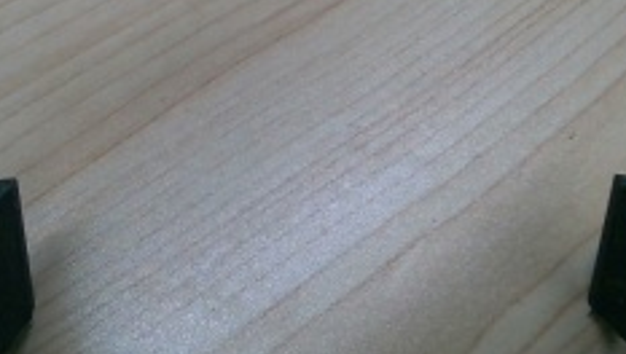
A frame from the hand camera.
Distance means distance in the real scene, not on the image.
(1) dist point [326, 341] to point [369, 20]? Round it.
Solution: Roughly 9cm in a straight line.
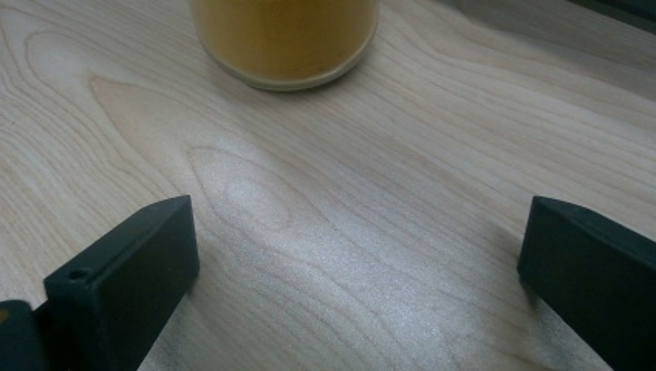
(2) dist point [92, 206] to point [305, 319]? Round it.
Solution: Roughly 7cm in a straight line.
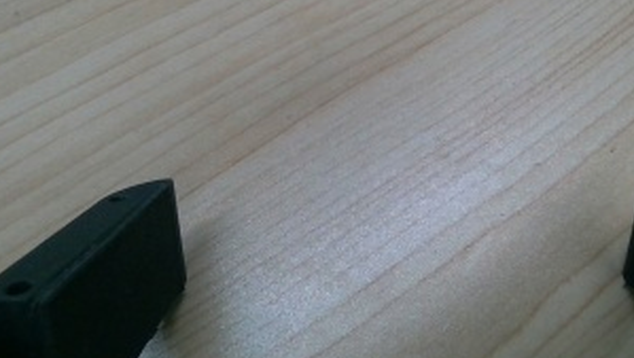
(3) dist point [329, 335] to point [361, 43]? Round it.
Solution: Roughly 10cm in a straight line.
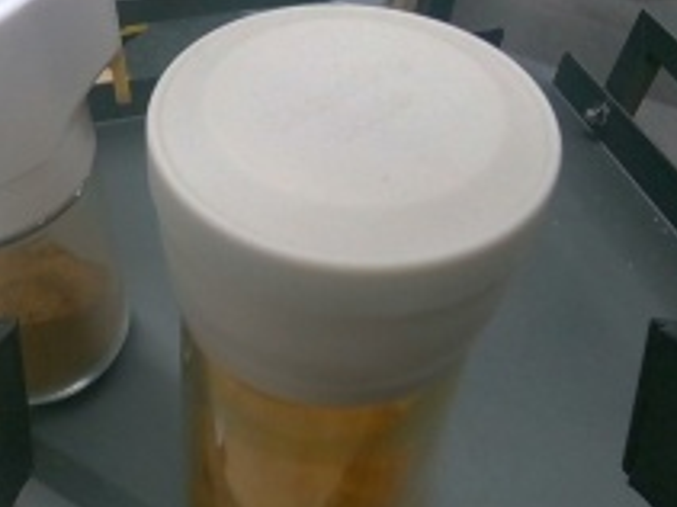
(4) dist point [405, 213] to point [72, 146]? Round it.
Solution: Roughly 9cm in a straight line.
